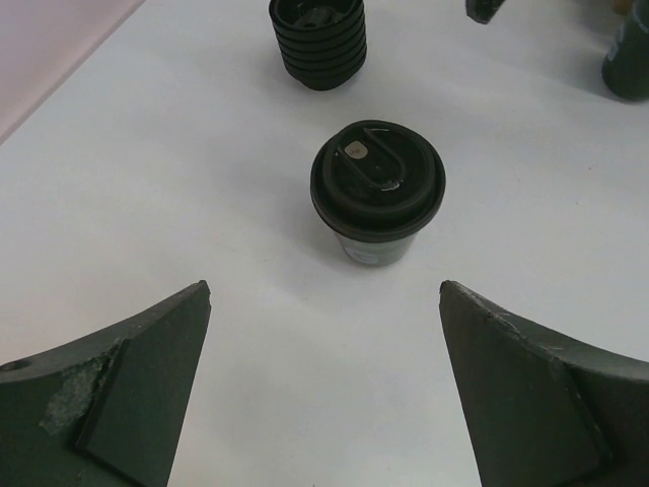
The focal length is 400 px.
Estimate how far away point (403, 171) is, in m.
0.249
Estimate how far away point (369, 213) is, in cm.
24.0
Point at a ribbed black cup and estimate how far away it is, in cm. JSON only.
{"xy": [318, 32], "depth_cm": 35.5}
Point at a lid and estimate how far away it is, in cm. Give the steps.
Pixel: (377, 177)
Edges: (311, 181), (444, 181)
Span in pixels = 444 - 311 = 133 px
Real span: about 8.7 cm
Distance from the camera = focal length * real span / span in pixels = 400 * 8.7 / 133 = 26.2 cm
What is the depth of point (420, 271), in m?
0.337
